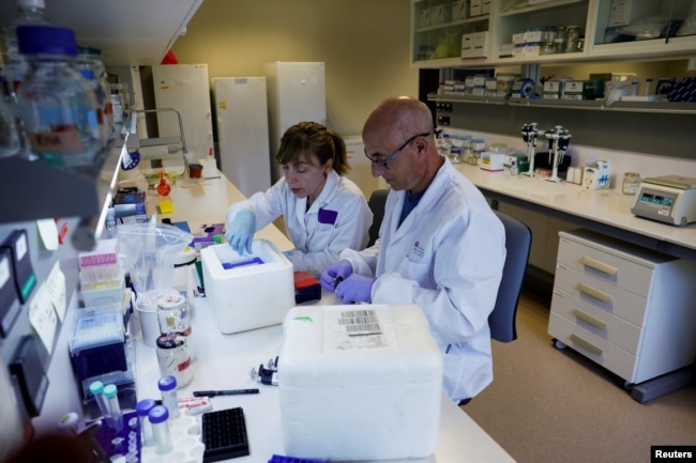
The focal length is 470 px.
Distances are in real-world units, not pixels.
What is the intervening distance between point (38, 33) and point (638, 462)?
2312mm

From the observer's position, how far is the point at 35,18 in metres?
0.66

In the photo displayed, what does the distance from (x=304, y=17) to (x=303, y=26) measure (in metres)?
0.09

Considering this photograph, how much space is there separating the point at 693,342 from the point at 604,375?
0.45 meters

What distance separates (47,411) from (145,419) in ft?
0.49

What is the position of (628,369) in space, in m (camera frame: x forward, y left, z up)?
(2.21, -1.32, -0.65)

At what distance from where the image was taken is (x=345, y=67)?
578cm

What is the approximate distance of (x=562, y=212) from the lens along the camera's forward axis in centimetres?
246

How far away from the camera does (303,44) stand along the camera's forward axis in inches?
217

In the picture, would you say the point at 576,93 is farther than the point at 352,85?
No

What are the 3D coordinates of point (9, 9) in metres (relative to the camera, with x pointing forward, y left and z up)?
(0.75, 0.54, 0.36)

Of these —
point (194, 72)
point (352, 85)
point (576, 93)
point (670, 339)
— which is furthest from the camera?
point (352, 85)

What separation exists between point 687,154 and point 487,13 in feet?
5.55

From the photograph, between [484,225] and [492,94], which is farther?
[492,94]

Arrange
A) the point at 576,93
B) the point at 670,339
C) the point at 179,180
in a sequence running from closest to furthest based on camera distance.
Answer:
1. the point at 670,339
2. the point at 576,93
3. the point at 179,180

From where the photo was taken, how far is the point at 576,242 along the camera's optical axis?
2393 mm

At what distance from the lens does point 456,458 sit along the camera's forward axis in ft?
2.83

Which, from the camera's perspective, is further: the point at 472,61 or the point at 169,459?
the point at 472,61

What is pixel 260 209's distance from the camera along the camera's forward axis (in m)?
2.07

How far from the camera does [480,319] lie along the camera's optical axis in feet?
4.04

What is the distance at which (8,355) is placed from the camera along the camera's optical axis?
648 mm

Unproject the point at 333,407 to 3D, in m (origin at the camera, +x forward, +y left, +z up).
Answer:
(0.79, 0.02, -0.30)

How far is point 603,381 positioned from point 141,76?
486 cm
